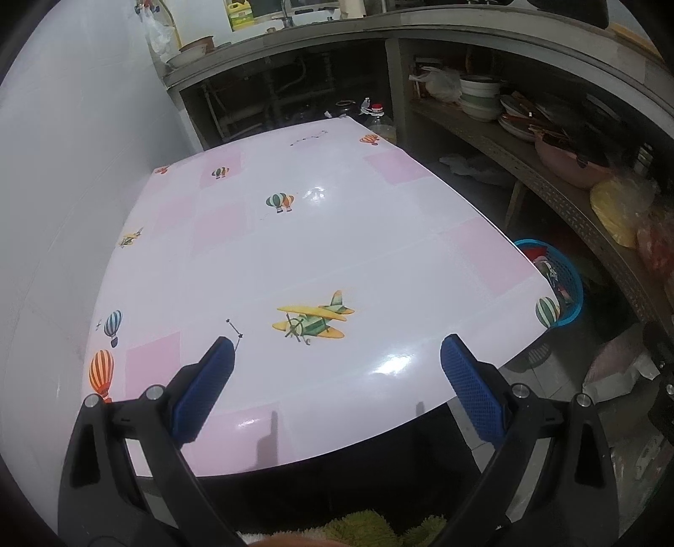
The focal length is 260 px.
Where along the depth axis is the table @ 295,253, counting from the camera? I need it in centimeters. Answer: ~27.6 centimeters
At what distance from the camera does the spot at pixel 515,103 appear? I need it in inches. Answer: ~19.0 inches
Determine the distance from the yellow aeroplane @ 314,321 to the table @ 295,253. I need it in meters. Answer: ~0.088 meters
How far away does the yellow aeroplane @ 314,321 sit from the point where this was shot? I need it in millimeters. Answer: ~219 millimeters
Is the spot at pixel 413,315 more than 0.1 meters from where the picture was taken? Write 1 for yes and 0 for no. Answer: 1
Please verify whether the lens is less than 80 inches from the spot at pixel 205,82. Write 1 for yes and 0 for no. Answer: 1
